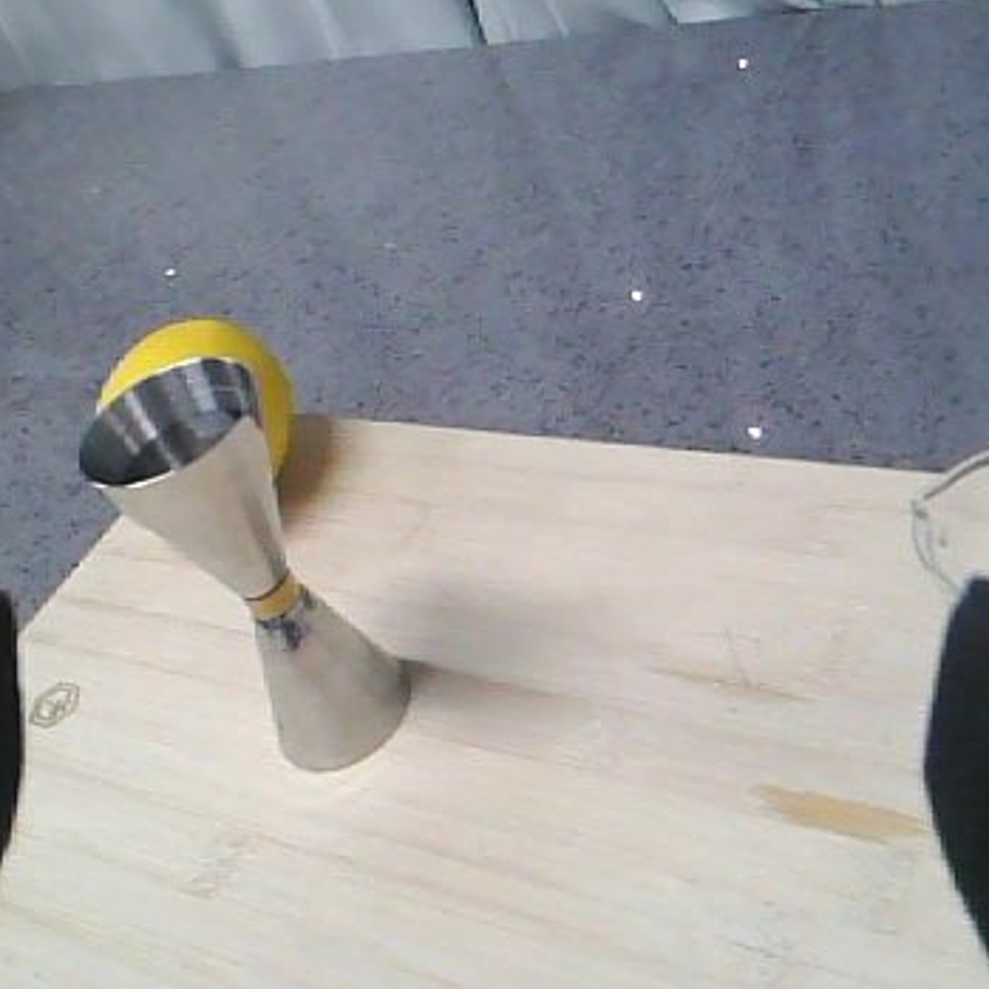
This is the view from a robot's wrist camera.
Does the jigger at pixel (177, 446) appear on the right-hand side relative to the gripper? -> No
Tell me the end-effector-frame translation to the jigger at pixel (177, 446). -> 7.8 cm to the left, 8.4 cm down and 21.5 cm forward
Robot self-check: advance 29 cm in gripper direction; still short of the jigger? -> No
